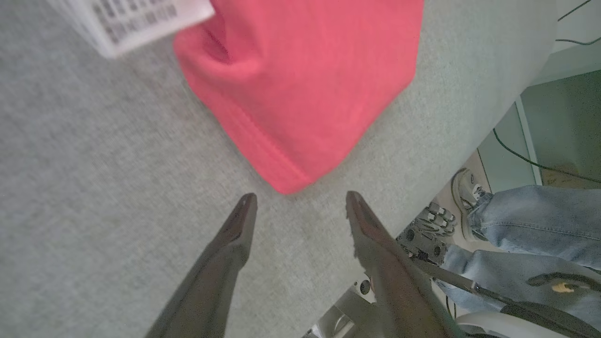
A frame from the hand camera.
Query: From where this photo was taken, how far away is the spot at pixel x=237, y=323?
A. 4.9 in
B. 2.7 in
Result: A.
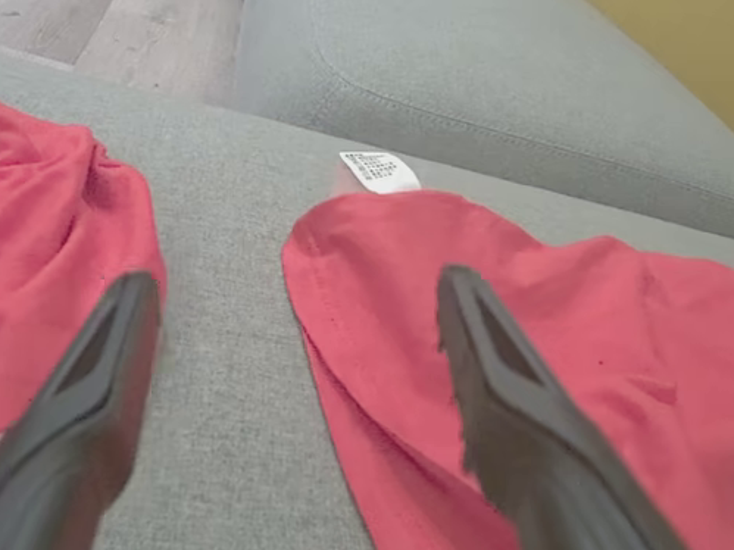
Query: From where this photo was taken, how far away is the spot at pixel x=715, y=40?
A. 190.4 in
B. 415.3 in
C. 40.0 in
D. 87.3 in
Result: C.
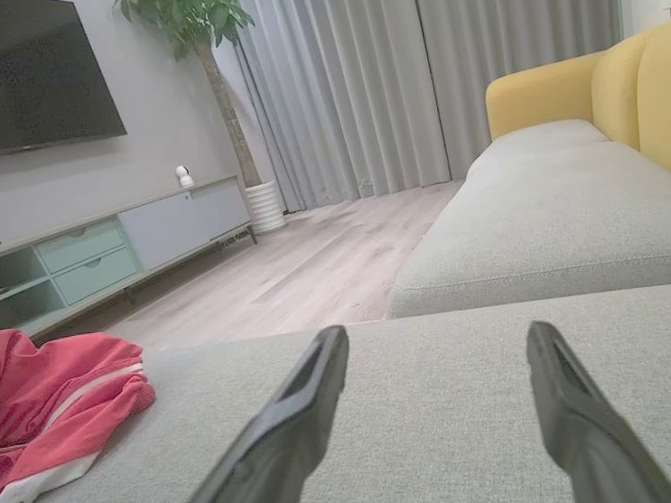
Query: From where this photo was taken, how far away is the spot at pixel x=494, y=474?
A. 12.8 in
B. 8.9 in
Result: B.
